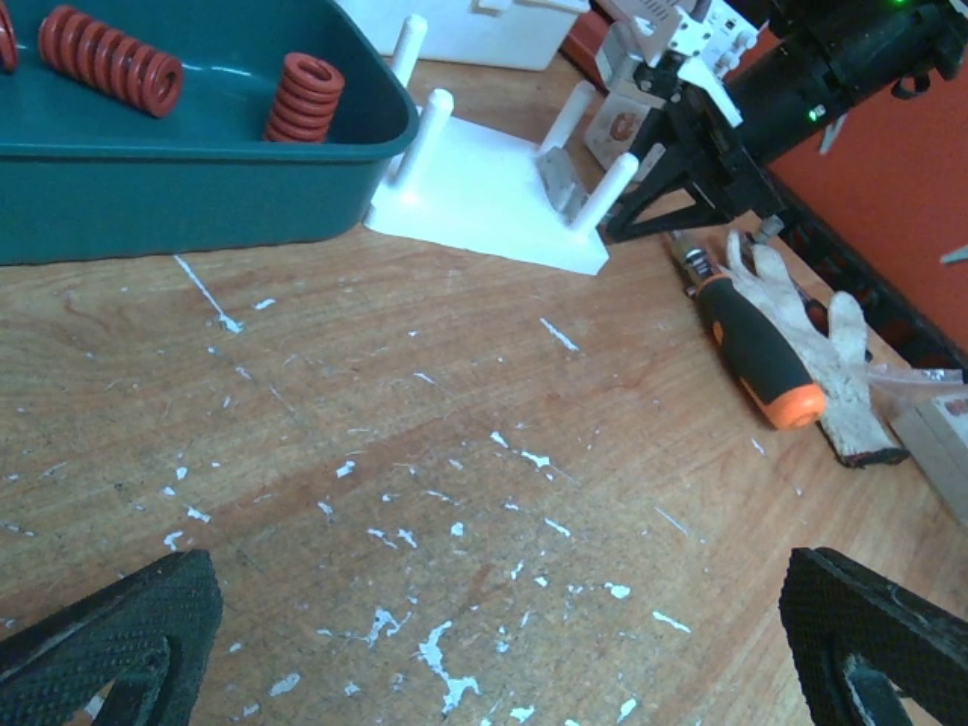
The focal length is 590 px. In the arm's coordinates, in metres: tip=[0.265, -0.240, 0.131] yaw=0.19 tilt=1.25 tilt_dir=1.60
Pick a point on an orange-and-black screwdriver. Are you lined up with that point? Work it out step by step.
Orange-and-black screwdriver: pixel (757, 348)
Spot straight below the gripper: below the image
Error right in the image ≈ 0.220 m
Error up in the image ≈ 0.227 m
Image right, in the arm's axes = (cos(yaw), sin(yaw)) = (cos(0.19), sin(0.19)) = (0.982, 0.189)
Image up, in the arm's axes = (-sin(yaw), cos(yaw)) = (-0.189, 0.982)
Move = error right × image right + error up × image up = 0.220 × (0.982, 0.189) + 0.227 × (-0.189, 0.982) = (0.173, 0.264) m
Goal = tip + move = (0.265, -0.240) + (0.173, 0.264) = (0.438, 0.024) m
Distance to move = √(0.173² + 0.264²) = 0.316 m
Lined up (within 0.02 m)? 0.316 ≥ 0.02, so no
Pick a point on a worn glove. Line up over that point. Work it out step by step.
Worn glove: pixel (823, 339)
Spot straight below the gripper: below the image
Error right in the image ≈ 0.325 m
Error up in the image ≈ 0.294 m
Image right, in the arm's axes = (cos(yaw), sin(yaw)) = (cos(0.19), sin(0.19)) = (0.982, 0.189)
Image up, in the arm's axes = (-sin(yaw), cos(yaw)) = (-0.189, 0.982)
Move = error right × image right + error up × image up = 0.325 × (0.982, 0.189) + 0.294 × (-0.189, 0.982) = (0.264, 0.350) m
Goal = tip + move = (0.265, -0.240) + (0.264, 0.350) = (0.529, 0.110) m
Distance to move = √(0.264² + 0.350²) = 0.438 m
Already lined up (within 0.02 m)? 0.438 ≥ 0.02, so no
